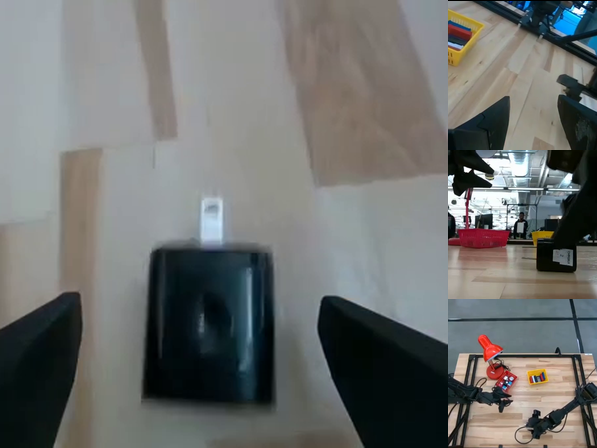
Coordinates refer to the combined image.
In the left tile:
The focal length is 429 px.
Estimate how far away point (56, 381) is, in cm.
8.7
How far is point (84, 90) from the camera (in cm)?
16.7
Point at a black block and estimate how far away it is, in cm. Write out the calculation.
Pixel: (210, 323)
Endpoints: (207, 402), (216, 243)
Size in the image = √((216 − 207)² + (402 − 243)²) = 159 px
Physical size ≈ 3.8 cm
Depth = focal length × physical size ÷ size in the image = 429 × 3.8 ÷ 159 = 10.3 cm
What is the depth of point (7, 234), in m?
0.150
